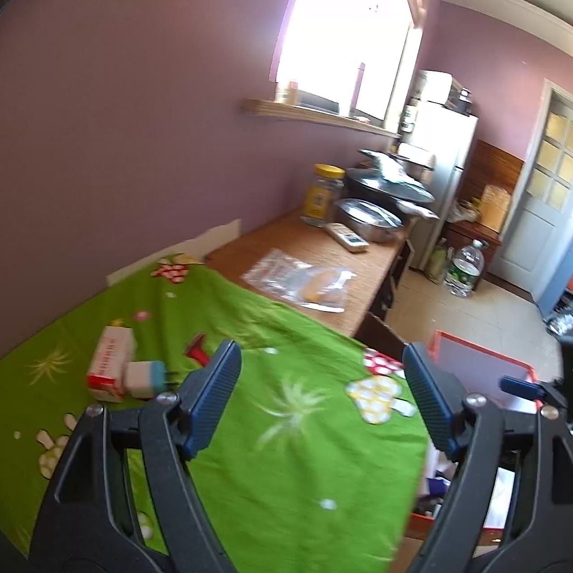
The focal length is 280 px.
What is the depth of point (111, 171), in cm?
24.5
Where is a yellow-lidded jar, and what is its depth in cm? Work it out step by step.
Pixel: (324, 190)
Endpoints: (314, 225), (332, 166)
Span in pixels = sqrt((332 - 314)**2 + (225 - 166)**2) = 62 px
True span ~ 15.6 cm
Distance from the camera = focal length * true span / span in pixels = 280 * 15.6 / 62 = 70.5 cm
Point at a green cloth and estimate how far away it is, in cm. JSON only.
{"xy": [300, 485], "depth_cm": 17.5}
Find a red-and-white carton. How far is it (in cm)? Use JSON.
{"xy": [113, 351], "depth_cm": 20.0}
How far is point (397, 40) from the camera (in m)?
1.206
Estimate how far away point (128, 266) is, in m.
0.328
